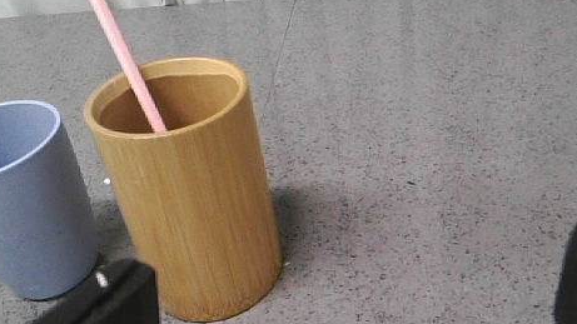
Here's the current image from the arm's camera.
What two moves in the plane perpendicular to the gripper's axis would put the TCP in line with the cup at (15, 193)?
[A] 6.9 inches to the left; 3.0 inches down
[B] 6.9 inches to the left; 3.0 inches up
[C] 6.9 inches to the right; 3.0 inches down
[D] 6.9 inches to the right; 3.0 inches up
[A]
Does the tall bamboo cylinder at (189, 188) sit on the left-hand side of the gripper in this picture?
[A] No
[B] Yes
[B]
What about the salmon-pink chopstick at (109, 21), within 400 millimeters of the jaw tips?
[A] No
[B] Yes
[B]
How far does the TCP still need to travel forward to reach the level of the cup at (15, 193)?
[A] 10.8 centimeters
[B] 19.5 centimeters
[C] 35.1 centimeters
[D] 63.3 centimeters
[B]
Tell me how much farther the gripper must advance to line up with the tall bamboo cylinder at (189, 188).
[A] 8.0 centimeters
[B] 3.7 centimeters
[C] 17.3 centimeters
[C]
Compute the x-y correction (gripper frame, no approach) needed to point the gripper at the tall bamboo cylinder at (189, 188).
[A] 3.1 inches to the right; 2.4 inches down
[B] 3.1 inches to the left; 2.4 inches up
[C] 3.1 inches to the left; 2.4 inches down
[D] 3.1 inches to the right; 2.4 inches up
[C]
